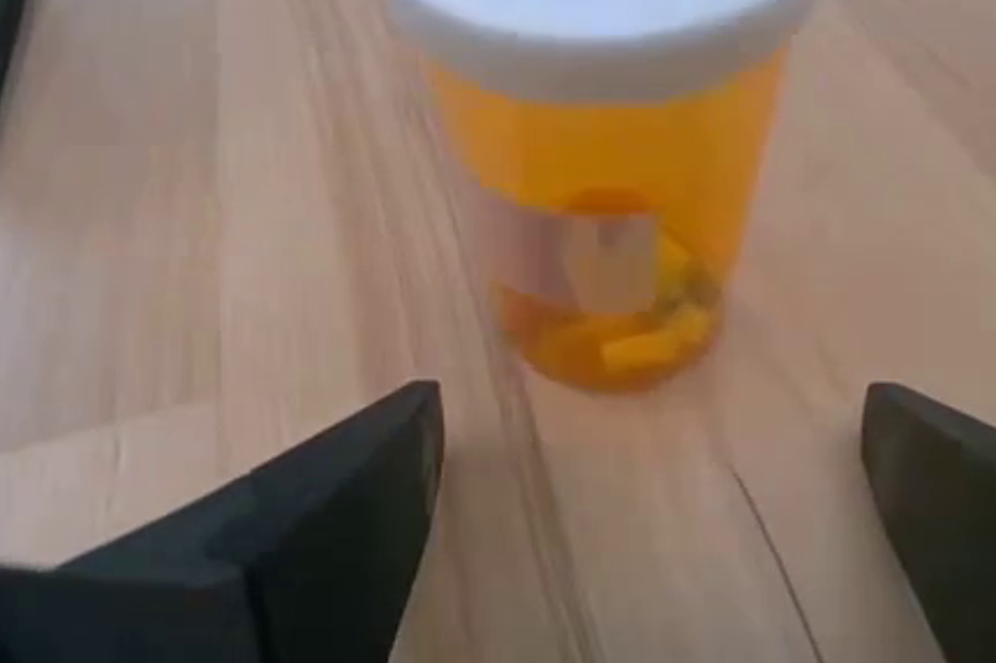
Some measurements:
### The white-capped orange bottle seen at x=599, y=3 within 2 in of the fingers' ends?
nope

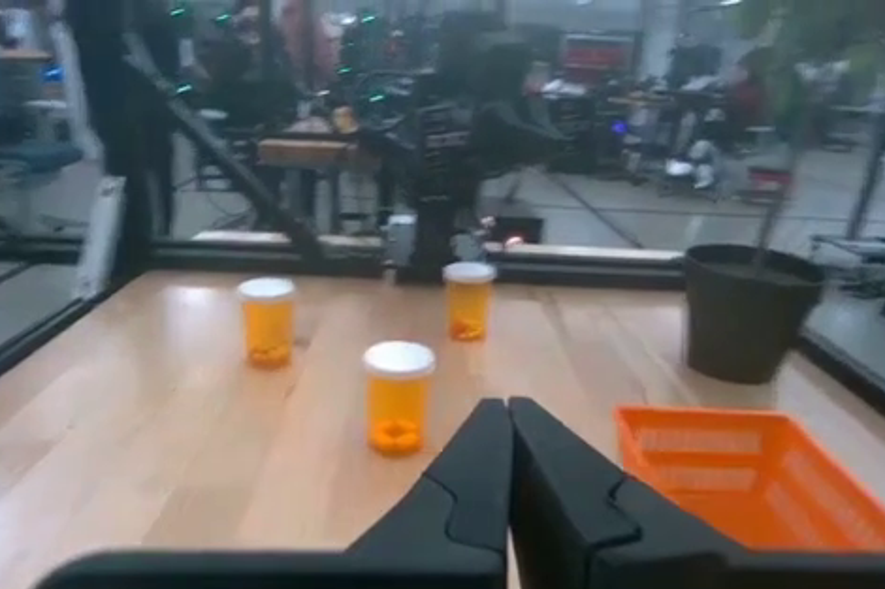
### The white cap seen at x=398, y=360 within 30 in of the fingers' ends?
yep

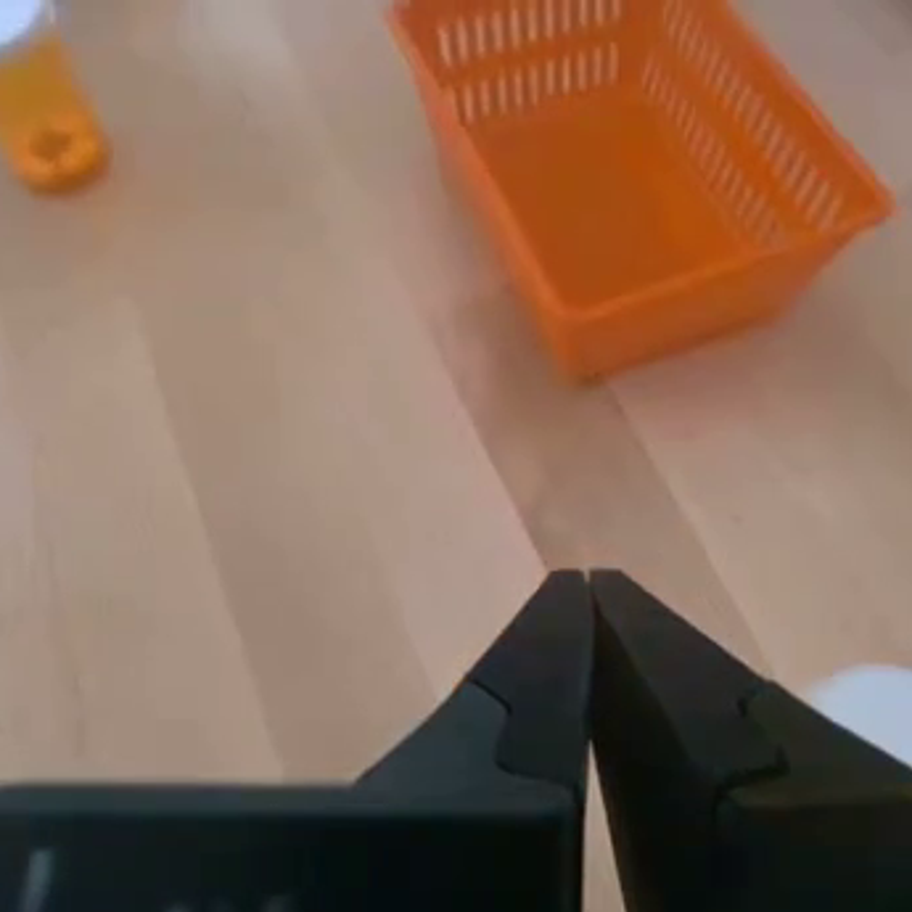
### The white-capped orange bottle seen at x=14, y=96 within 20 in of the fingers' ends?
yep

